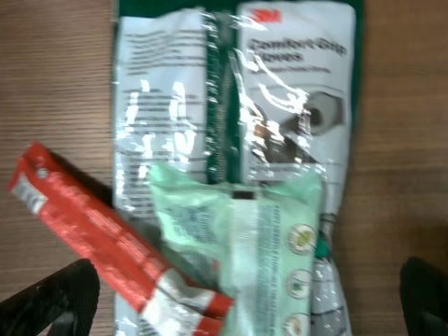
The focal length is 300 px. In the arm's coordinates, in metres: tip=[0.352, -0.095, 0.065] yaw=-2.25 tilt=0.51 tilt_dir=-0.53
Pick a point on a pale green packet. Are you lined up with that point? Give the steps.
Pale green packet: pixel (245, 225)
Spot straight below the gripper: (254, 252)
Gap right in the image ~ -0.004 m
Gap up in the image ~ 0.011 m
Image right, in the arm's axes = (cos(yaw), sin(yaw)) = (cos(-2.25), sin(-2.25)) = (-0.628, -0.778)
Image up, in the arm's axes = (-sin(yaw), cos(yaw)) = (0.778, -0.628)
Move = gap right * image right + gap up * image up = -0.004 * (-0.628, -0.778) + 0.011 * (0.778, -0.628) = (0.011, -0.004) m
Target = tip + move = (0.352, -0.095) + (0.011, -0.004) = (0.363, -0.099) m
Length of the move = sqrt(0.011**2 + (-0.004)**2) = 0.012 m
Lined up (within 0.02 m)? 0.012 < 0.02, so yes
